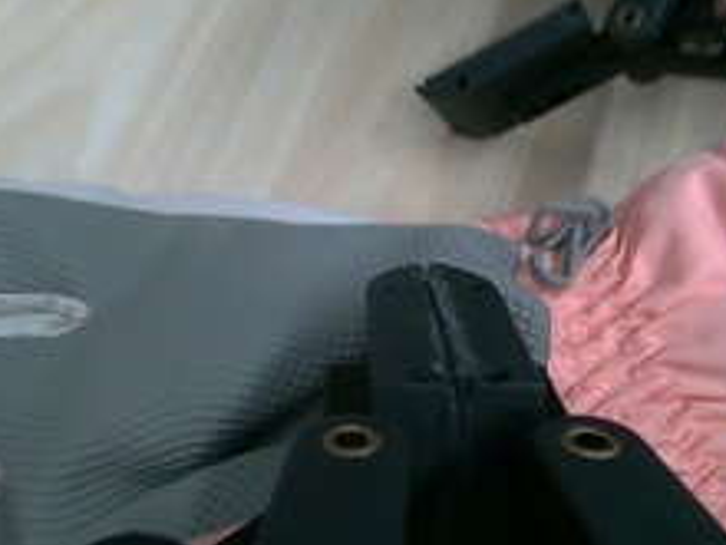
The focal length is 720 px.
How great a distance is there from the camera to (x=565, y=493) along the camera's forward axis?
0.064 metres

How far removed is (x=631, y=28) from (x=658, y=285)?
0.053 meters

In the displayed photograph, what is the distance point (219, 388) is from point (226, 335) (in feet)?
0.033

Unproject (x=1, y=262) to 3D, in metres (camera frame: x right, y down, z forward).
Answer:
(-0.063, -0.002, 0.125)

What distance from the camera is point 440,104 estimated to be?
16.9 cm

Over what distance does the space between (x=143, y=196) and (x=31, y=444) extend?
62 mm

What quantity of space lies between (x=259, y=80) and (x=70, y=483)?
111mm

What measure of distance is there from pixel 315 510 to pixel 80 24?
0.510 feet

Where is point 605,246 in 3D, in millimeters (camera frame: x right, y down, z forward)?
(53, -6, 158)

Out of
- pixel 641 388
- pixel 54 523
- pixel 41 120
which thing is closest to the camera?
pixel 54 523

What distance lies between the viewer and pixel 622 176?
189 millimetres

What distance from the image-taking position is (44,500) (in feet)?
0.345

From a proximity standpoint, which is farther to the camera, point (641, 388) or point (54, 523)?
point (641, 388)

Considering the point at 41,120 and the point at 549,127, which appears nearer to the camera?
the point at 41,120

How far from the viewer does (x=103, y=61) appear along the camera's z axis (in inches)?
6.84

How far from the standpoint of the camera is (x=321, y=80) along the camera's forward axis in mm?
185

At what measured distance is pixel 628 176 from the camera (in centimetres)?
18.9

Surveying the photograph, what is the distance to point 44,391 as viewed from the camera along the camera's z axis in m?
0.115

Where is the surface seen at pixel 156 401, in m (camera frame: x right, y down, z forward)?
(-0.032, 0.020, 0.111)

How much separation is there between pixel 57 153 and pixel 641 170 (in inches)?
5.76

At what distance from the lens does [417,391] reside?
0.080 m

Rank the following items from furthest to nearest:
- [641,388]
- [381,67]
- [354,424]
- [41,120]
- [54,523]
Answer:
[381,67] > [41,120] > [641,388] > [54,523] > [354,424]

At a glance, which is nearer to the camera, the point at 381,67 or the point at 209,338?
the point at 209,338
